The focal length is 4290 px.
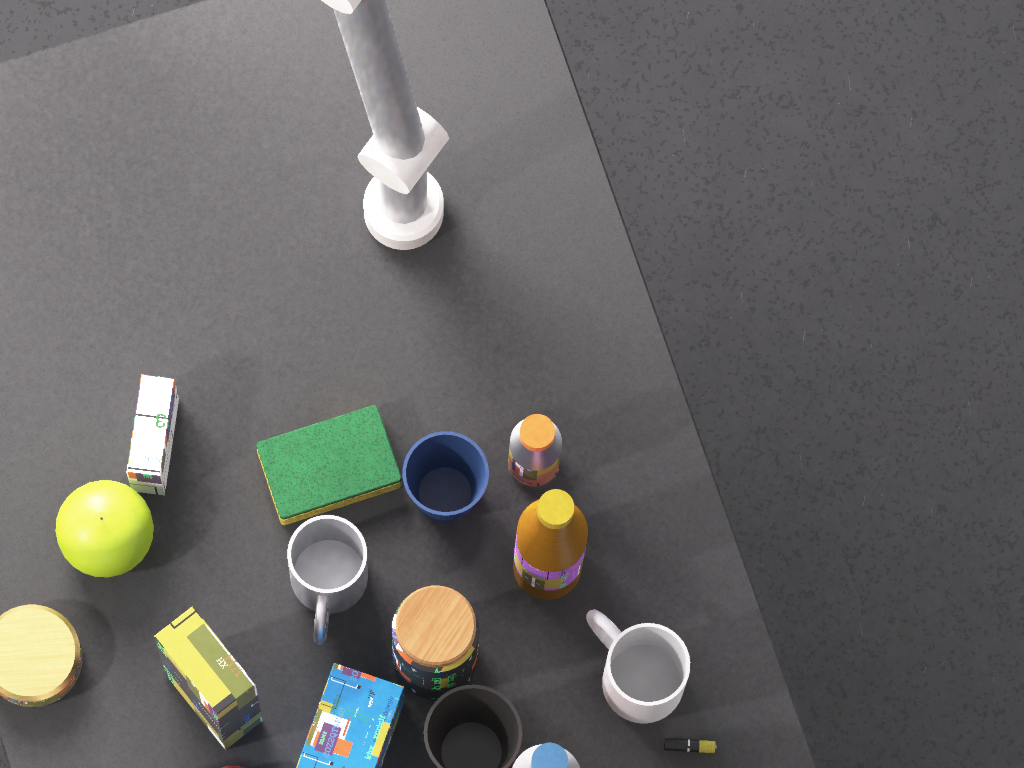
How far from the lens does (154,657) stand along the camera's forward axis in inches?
146.35

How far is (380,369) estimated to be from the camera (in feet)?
12.424

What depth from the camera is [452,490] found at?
3.757m

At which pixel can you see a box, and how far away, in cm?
(209, 677), 354.0 cm

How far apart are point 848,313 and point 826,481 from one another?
18.2 cm

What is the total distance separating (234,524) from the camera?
3749 millimetres

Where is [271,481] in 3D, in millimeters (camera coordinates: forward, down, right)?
(3729, 85, -209)

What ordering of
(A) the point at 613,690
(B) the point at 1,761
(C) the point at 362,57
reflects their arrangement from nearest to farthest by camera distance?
(C) the point at 362,57, (A) the point at 613,690, (B) the point at 1,761

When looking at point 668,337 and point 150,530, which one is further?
point 668,337

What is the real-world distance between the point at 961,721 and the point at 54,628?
1.091 meters

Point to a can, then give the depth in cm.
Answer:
[37, 656], 368.0 cm

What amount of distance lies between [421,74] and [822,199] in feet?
2.493

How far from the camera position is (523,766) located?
3.535 m

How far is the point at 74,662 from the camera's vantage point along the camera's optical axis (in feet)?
12.072

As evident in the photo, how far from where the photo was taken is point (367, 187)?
3.796 metres

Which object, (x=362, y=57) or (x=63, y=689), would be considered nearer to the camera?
(x=362, y=57)

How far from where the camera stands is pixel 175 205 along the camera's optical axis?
12.535 feet

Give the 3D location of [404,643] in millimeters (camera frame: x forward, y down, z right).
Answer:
(3571, 216, -90)

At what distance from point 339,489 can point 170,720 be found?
247 mm
